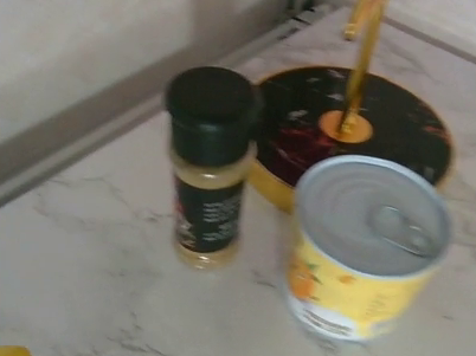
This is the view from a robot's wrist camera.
**Question:** Determine whether the can is narrower than 0.2 m. Format: JSON
**Answer:** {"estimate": true}

**Question:** How far away does the can sit from the point where this was shot (m)? Format: JSON
**Answer:** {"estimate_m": 0.21}

**Question:** distance camera the spice jar
(in m) Format: JSON
**Answer:** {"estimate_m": 0.20}

**Question:** Could you estimate how far the stand is from the camera (m)? Format: JSON
**Answer:** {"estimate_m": 0.33}

